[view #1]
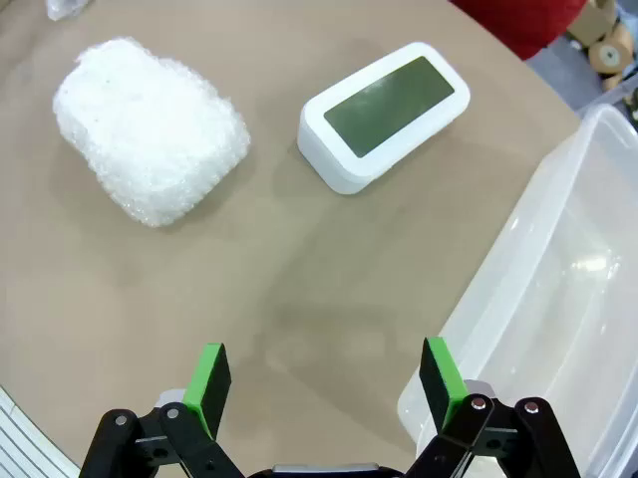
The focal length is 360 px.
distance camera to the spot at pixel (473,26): 33.5 cm
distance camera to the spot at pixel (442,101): 25.5 cm
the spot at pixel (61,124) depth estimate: 20.6 cm
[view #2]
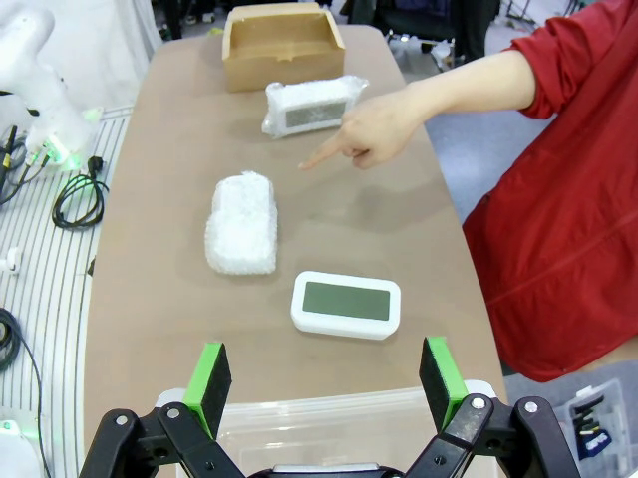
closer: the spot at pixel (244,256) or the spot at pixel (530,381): the spot at pixel (244,256)
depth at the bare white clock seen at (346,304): 44.8 cm
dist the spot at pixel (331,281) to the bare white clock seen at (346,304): 3.6 cm
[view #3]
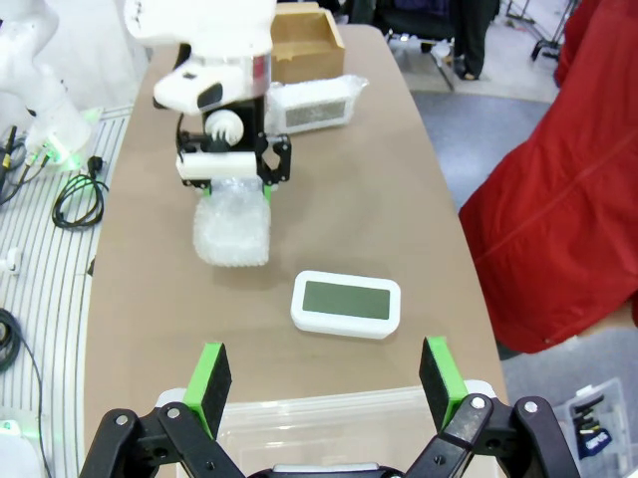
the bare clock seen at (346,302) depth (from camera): 44.9 cm
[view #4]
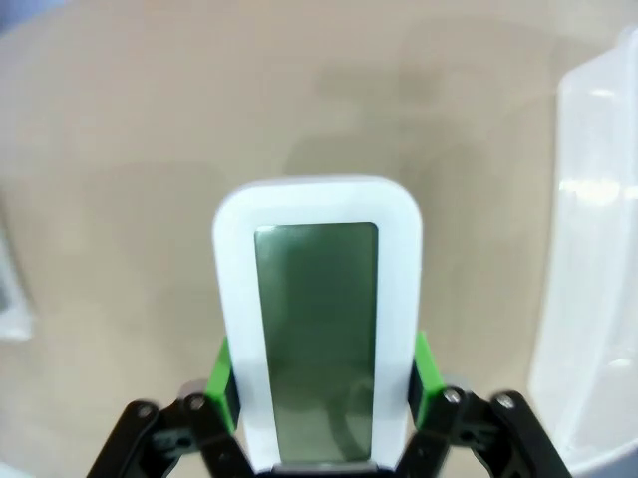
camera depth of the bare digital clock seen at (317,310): 11.1 cm
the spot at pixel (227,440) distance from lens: 8.3 cm
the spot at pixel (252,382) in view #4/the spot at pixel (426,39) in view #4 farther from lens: the spot at pixel (426,39) in view #4
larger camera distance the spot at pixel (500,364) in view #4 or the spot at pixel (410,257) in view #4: the spot at pixel (500,364) in view #4
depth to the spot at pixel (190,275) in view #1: 25.4 cm
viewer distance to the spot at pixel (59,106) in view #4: 22.8 cm
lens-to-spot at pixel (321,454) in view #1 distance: 24.8 cm
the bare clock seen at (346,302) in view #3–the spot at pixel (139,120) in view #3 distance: 56.8 cm
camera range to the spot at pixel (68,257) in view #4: 26.3 cm
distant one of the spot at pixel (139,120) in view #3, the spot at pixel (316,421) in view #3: the spot at pixel (139,120) in view #3
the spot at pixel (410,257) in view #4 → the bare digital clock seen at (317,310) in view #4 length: 3.2 cm
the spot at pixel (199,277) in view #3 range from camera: 50.7 cm
